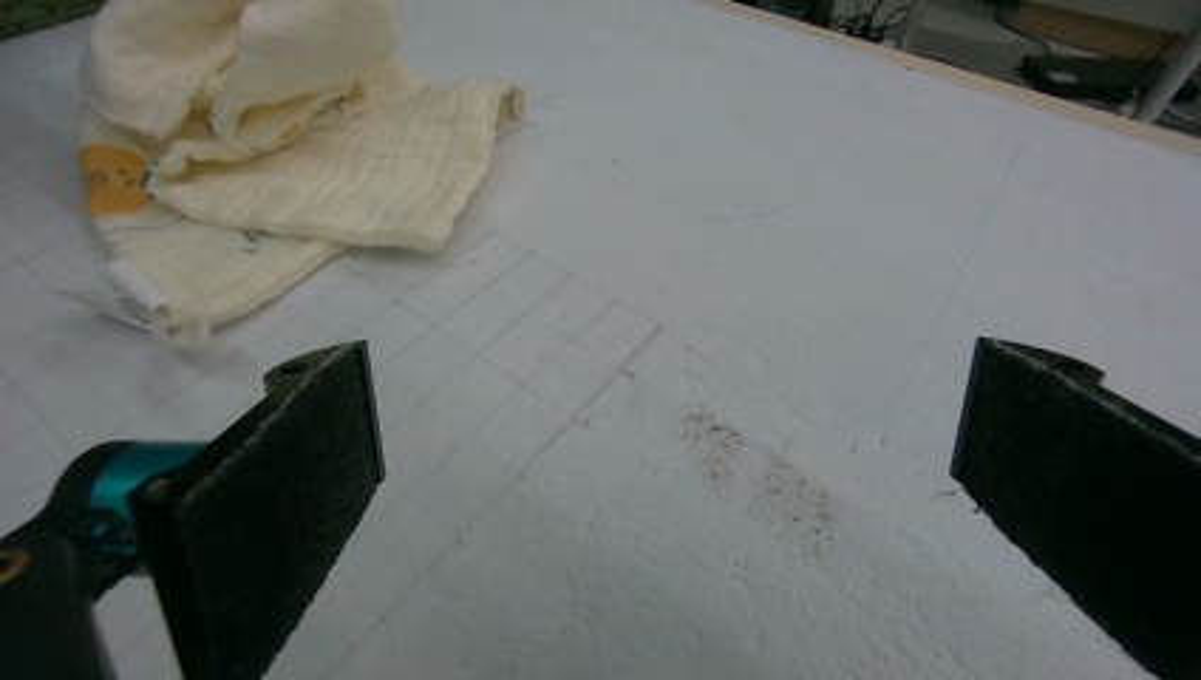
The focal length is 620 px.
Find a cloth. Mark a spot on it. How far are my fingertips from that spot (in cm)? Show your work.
Where the fingertips would meet: at (648, 375), depth ≈ 11.2 cm
Cloth: at (276, 151), depth ≈ 25.5 cm
Ahead = object depth − fingertip depth = 25.5 − 11.2 = 14.3 cm
Right of the fingertips ≈ -14.4 cm
Down from the fingertips ≈ -8.5 cm
Distance = √(ahead² + right² + down²) = √(14.3² + (-14.4)² + (-8.5)²) = 22.0 cm
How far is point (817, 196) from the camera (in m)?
0.261
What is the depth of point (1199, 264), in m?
0.240
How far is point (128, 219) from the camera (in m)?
0.225
